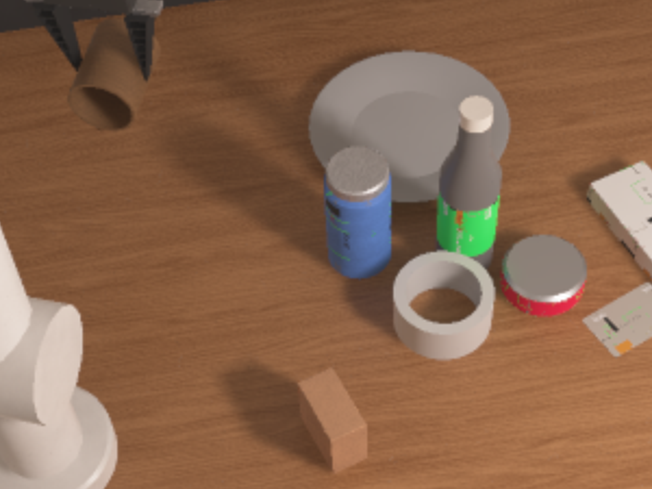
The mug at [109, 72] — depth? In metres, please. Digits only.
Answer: 1.20
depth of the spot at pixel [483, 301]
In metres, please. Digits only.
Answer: 1.26
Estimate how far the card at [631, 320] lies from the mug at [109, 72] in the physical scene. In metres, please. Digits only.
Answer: 0.58
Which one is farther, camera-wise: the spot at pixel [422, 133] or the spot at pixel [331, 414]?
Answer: spot at pixel [422, 133]
